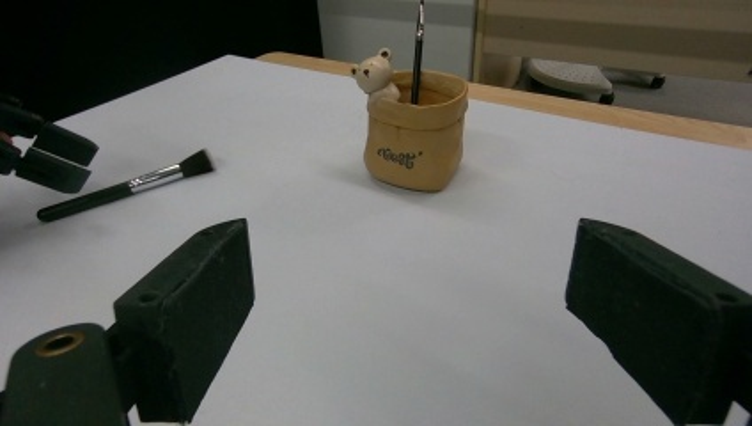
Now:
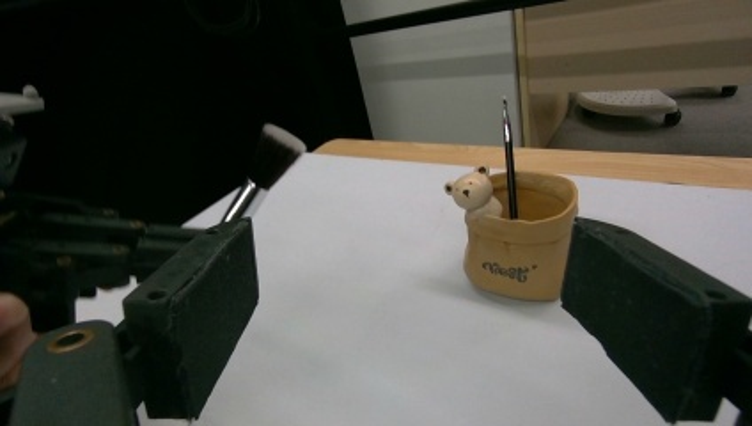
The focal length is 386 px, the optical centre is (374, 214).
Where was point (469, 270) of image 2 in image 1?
[367, 159]
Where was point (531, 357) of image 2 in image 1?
[404, 231]
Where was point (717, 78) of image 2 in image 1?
[646, 64]
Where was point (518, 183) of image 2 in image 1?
[423, 83]
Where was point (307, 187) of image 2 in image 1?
[236, 86]
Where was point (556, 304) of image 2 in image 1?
[438, 195]
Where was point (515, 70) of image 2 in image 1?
[473, 24]
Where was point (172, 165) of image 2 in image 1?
[99, 64]
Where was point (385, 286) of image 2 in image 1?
[291, 171]
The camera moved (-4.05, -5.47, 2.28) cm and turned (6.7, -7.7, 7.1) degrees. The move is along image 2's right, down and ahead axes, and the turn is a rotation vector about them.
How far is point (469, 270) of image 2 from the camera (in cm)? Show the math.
Same point in image 1: (367, 159)
Lens distortion: small
Without the rotation = (367, 159) rotated by (-6.7, 7.7, -7.1) degrees = (415, 202)
Disparity in y = 202 - 270 = -68 px
Pixels from centre = 202 - 214 = -12 px
Depth = (focal length * move down - pixels from centre * move ahead) / disparity = (386 * (-5.47) - (-12) * 2.28) / (-68) = (-2111.42 - (-27.36)) / (-68) = -2084.06 / (-68) = 30.6 cm
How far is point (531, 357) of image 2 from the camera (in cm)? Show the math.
Same point in image 1: (404, 231)
Lens distortion: small
Without the rotation = (404, 231) rotated by (-6.7, 7.7, -7.1) degrees = (462, 270)
Disparity in y = 270 - 357 = -87 px
Pixels from centre = 270 - 214 = 56 px
Depth = (focal length * move down - pixels from centre * move ahead) / disparity = (386 * (-5.47) - 56 * 2.28) / (-87) = (-2111.42 - 127.68) / (-87) = -2239.1 / (-87) = 25.7 cm
